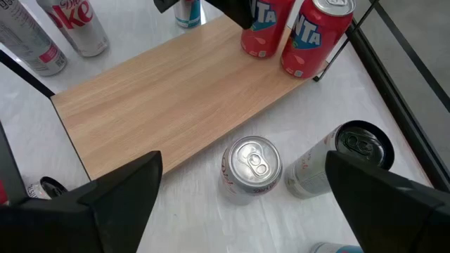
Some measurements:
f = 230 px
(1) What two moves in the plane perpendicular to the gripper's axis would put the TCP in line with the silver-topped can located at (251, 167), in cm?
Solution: right: 1.5 cm, down: 6.3 cm
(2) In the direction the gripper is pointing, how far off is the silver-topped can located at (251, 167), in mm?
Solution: 105 mm
